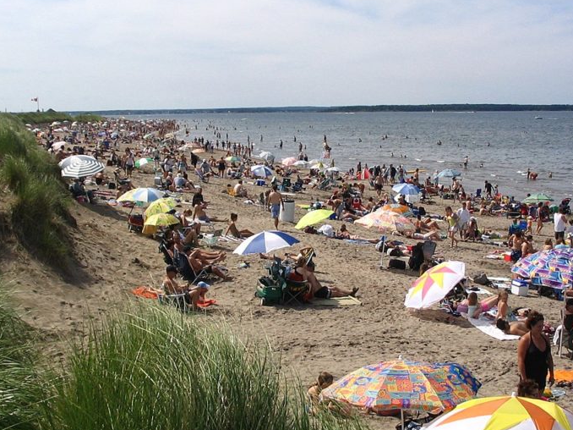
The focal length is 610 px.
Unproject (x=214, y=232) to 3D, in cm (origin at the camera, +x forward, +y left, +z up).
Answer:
(1732, 205, -48)

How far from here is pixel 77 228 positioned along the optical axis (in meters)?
13.1

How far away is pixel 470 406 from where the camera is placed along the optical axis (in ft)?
15.6

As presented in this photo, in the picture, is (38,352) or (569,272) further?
(569,272)

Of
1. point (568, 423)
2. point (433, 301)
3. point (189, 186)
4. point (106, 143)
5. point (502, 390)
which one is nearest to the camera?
point (568, 423)

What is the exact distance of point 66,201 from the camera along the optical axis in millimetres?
13649

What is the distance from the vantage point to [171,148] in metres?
50.0

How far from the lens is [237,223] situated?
64.5 feet

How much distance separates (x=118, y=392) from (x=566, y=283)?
904cm

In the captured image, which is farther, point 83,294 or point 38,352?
point 83,294

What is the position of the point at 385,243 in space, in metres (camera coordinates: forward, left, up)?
(15.69, -2.56, -0.72)

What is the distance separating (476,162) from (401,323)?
46009mm

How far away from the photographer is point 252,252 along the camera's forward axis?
11.4 m

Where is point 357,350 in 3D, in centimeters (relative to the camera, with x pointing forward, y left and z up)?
(893, -104, -196)

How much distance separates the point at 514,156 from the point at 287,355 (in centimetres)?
5599

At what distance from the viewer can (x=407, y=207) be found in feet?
74.3

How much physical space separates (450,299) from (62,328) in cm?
685

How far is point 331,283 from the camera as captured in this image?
12799 mm

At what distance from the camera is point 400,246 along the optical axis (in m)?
16.0

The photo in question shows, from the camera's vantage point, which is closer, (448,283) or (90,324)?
(90,324)

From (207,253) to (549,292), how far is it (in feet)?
24.5

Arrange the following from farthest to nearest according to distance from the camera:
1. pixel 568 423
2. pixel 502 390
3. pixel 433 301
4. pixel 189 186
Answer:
pixel 189 186 → pixel 433 301 → pixel 502 390 → pixel 568 423

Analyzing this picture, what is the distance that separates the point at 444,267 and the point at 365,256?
6144 millimetres
